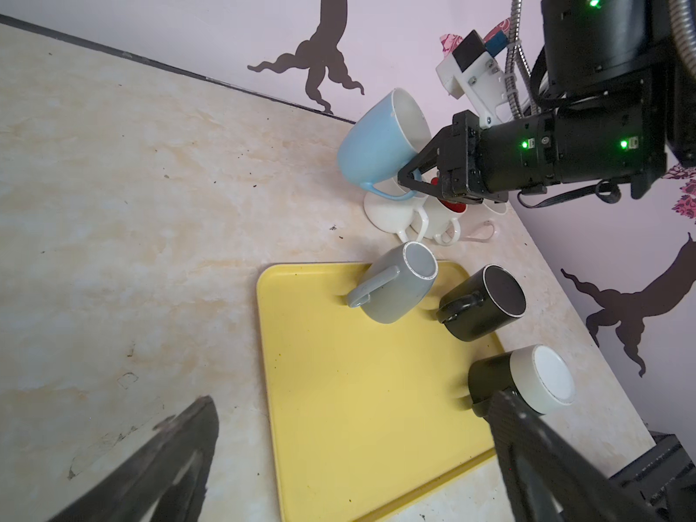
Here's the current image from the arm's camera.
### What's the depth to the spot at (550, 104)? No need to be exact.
I'd estimate 22 centimetres.

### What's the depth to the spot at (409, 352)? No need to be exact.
I'd estimate 41 centimetres.

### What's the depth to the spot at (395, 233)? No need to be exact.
I'd estimate 52 centimetres.

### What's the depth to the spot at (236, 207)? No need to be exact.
I'd estimate 41 centimetres.

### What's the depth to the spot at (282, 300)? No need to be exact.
I'd estimate 37 centimetres.

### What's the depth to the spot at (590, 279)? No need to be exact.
I'd estimate 70 centimetres.

